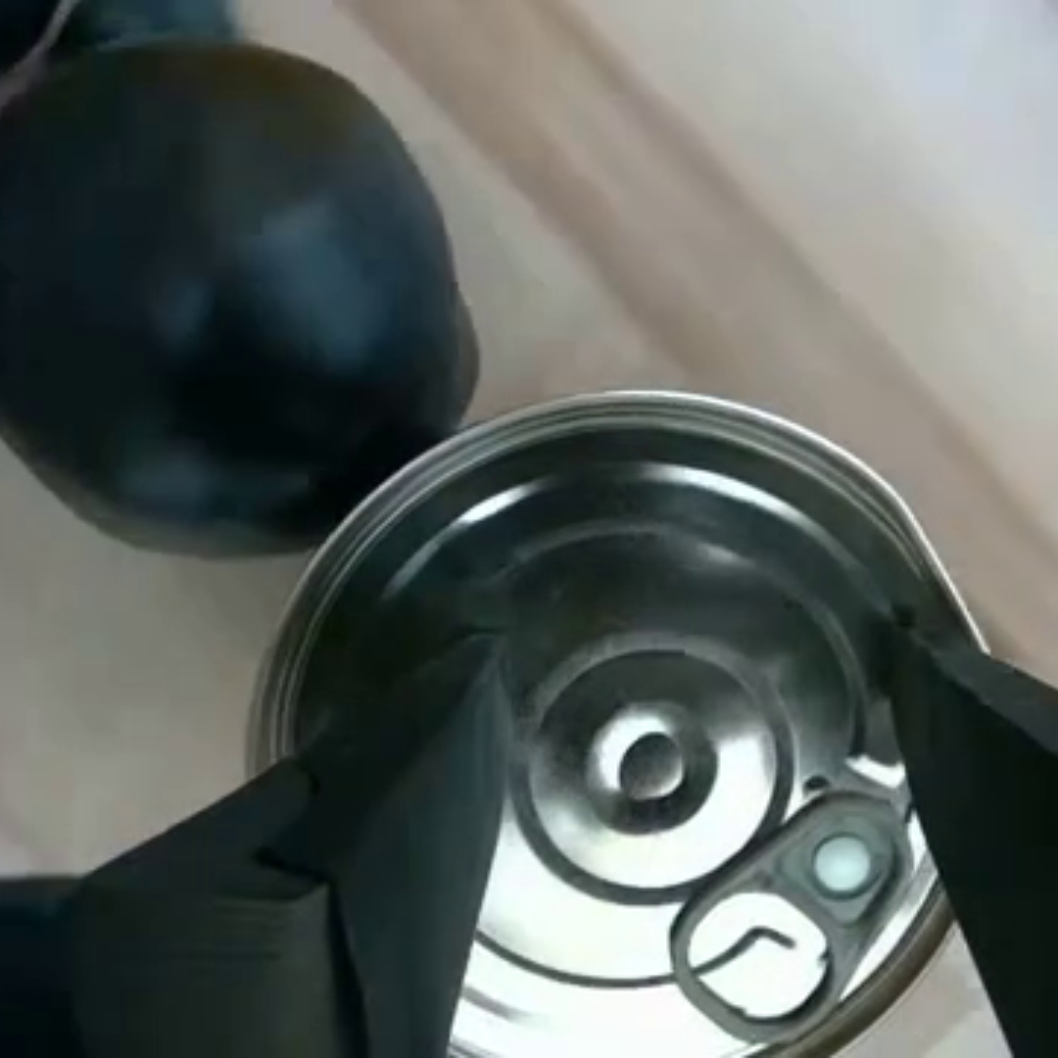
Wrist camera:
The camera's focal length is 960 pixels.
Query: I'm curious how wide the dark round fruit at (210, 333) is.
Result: 0.052 m.
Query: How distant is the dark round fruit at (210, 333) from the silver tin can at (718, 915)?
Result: 0.083 m.
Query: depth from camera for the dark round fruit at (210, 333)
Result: 0.091 m.
